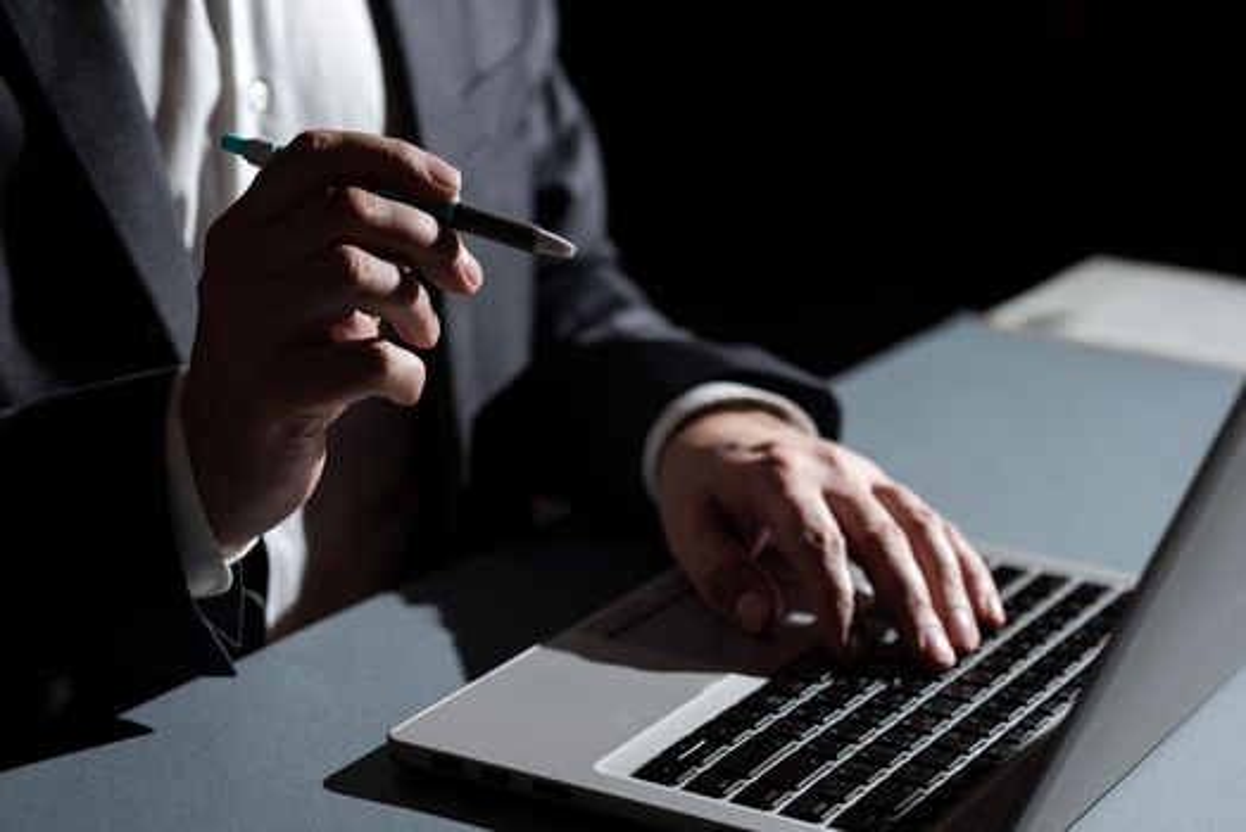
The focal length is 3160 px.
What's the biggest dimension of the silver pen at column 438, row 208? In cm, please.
12.7

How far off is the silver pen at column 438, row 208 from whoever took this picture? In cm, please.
107.8

